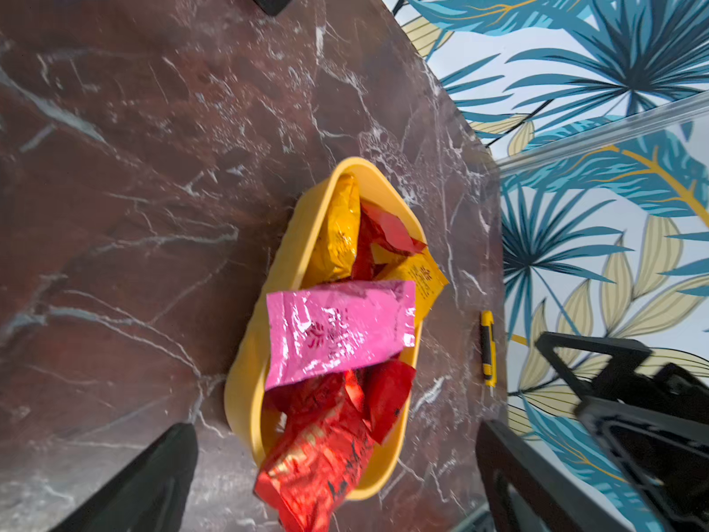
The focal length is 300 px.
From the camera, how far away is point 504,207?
878 mm

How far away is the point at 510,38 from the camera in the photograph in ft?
1.780

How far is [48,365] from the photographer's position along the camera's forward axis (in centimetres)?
14.8

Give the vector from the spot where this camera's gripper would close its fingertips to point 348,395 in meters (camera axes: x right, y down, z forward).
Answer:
(0.002, 0.031, 0.105)

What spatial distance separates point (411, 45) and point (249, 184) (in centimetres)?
42.5

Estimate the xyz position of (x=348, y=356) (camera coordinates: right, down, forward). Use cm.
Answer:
(-0.4, 5.5, 19.2)

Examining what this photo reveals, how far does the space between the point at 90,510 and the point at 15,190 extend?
0.173 m

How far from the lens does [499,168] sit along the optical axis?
875 millimetres

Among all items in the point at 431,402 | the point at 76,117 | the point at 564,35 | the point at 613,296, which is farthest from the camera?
the point at 613,296

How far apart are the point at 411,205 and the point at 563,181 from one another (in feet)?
1.857

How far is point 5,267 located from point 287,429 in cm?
16.8

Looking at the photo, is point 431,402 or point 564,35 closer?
point 431,402

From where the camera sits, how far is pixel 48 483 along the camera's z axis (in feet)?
0.474

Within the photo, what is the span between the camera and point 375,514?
333 mm

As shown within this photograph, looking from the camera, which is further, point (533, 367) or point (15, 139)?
point (533, 367)

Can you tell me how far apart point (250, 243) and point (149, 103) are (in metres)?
0.113

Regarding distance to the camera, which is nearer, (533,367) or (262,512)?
(262,512)

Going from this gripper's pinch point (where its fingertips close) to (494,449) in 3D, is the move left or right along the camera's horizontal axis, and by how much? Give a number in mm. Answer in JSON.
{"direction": "right", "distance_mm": 46}

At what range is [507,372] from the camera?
2.571 feet

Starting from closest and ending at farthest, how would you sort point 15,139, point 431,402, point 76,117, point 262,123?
point 15,139 → point 76,117 → point 262,123 → point 431,402

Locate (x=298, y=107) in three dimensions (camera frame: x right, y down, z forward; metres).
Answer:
(-0.058, -0.151, 0.301)

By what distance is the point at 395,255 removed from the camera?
29.6 centimetres

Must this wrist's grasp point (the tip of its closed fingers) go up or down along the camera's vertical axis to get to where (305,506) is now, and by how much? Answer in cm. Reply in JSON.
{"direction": "down", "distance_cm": 6.6}

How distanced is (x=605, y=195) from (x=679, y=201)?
11.7cm

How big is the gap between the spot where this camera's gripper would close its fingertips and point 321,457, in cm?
8.8

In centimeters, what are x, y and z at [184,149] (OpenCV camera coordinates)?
(-12.6, -8.0, 21.2)

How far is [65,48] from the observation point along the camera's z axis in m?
0.165
